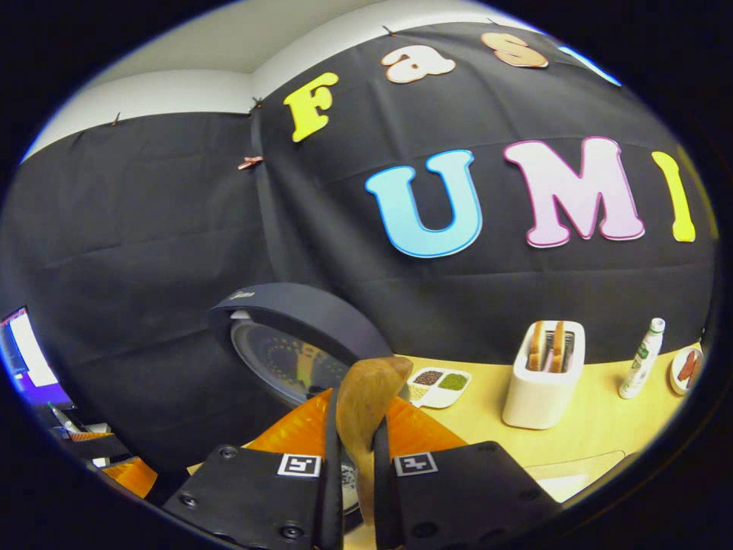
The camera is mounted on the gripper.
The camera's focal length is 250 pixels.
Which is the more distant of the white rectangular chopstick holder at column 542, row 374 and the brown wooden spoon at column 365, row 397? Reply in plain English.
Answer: The white rectangular chopstick holder is more distant.
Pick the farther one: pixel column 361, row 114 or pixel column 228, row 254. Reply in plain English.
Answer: Pixel column 228, row 254, by depth.
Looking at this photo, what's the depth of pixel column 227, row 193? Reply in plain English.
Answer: Close to 967 mm.
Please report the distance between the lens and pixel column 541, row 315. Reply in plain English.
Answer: About 536 mm.
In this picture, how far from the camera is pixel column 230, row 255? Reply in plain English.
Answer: 989 mm from the camera.
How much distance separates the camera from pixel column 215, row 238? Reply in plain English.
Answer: Somewhere near 940 mm.
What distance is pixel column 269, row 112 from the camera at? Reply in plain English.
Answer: It's about 846 mm away.
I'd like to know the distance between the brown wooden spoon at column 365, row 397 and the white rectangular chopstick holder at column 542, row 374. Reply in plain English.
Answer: The distance is about 356 mm.
